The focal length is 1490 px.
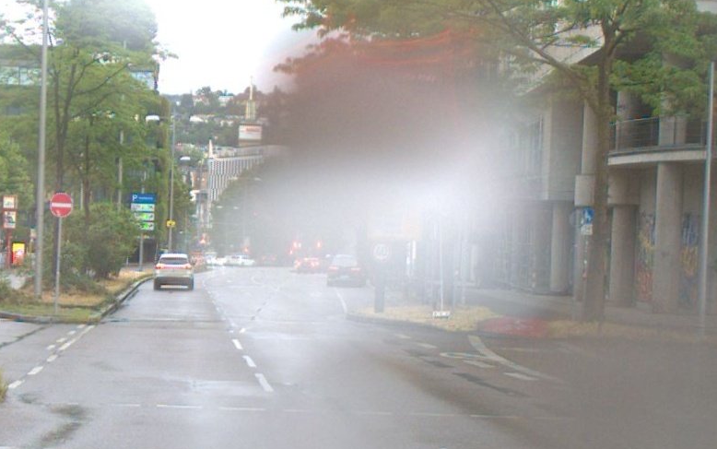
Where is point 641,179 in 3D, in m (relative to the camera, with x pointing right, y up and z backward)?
(9.98, 1.52, -54.01)

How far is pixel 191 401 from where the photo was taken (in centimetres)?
1690

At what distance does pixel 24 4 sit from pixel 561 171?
2954 cm

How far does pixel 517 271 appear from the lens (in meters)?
75.1

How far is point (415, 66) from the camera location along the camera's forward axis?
44.6 meters

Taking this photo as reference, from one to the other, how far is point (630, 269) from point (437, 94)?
15461 millimetres

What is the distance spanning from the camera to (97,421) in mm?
14534

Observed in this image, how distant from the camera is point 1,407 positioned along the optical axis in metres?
15.6

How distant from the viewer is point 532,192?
71.5 meters

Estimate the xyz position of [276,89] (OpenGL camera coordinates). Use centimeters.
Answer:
(-232, 361, -4200)

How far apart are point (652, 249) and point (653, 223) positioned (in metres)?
0.83

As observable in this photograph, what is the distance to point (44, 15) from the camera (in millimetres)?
45781

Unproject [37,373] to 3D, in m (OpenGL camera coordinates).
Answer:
(-4.51, -2.00, -20.55)

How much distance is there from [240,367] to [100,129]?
3460cm

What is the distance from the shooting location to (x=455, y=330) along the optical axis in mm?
36822

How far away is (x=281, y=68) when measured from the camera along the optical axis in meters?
47.4
